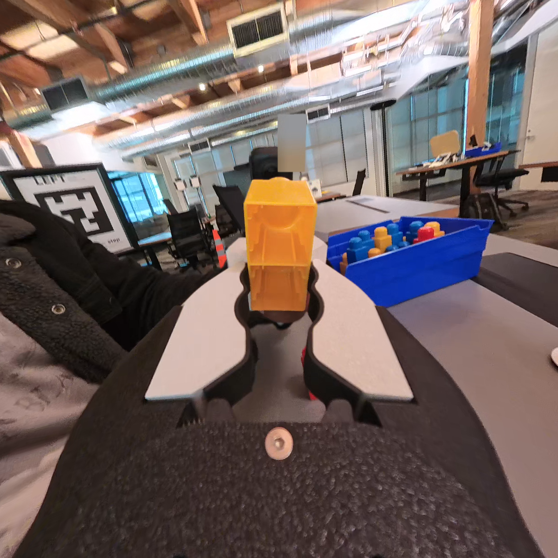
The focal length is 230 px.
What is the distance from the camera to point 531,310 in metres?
0.32

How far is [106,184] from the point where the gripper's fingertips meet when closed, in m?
0.90

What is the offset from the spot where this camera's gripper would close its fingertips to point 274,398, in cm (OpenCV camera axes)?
(-0.5, 15.0, 13.4)

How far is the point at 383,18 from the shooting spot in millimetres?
2812

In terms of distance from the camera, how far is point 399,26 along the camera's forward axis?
11.889 ft

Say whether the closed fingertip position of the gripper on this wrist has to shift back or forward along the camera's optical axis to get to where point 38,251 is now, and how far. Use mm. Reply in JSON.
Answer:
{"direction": "forward", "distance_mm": 186}

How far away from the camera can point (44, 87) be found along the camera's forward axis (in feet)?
9.70

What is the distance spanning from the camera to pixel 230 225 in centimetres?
491.7

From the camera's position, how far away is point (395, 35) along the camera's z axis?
13.761ft

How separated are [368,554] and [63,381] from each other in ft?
1.35

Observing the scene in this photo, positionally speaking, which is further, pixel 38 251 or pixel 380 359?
pixel 38 251

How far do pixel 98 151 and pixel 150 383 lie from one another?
6614 millimetres

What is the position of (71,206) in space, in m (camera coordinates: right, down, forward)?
(-0.638, -0.224, 0.720)

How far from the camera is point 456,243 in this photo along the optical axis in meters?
0.39

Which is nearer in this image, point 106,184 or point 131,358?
point 131,358

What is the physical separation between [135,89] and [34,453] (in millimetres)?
4314

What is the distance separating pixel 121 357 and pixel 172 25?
4.56 m

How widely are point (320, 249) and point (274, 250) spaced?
0.229 feet

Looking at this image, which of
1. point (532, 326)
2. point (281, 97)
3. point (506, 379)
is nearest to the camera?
point (506, 379)

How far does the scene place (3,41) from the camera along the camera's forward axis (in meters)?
2.60

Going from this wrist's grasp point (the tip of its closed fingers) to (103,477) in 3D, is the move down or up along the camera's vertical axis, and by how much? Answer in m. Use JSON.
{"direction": "down", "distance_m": 0.049}

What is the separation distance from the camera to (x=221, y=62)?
295.6cm

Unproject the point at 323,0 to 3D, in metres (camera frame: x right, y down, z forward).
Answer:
(0.583, -3.638, 3.058)

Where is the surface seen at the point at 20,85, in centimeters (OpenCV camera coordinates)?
(-356.9, -267.4, 323.2)

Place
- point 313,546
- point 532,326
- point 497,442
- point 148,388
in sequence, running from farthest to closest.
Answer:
1. point 532,326
2. point 497,442
3. point 148,388
4. point 313,546

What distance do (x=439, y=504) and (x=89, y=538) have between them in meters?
0.06

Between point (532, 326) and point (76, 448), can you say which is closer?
point (76, 448)
